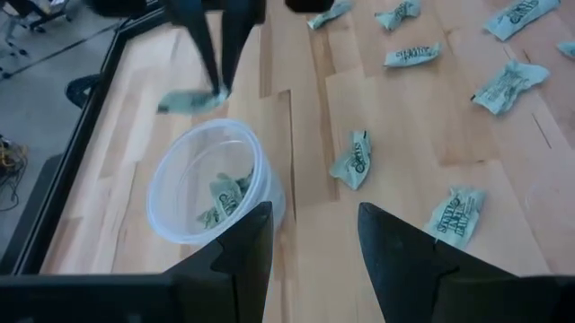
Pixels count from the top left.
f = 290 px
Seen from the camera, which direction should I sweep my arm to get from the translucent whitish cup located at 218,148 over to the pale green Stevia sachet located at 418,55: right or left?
right
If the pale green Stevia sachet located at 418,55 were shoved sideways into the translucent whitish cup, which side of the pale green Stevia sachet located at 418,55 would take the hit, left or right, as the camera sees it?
left
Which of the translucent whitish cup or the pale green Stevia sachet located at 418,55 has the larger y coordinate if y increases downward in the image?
the translucent whitish cup
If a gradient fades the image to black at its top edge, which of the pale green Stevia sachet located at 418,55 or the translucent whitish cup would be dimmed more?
the pale green Stevia sachet
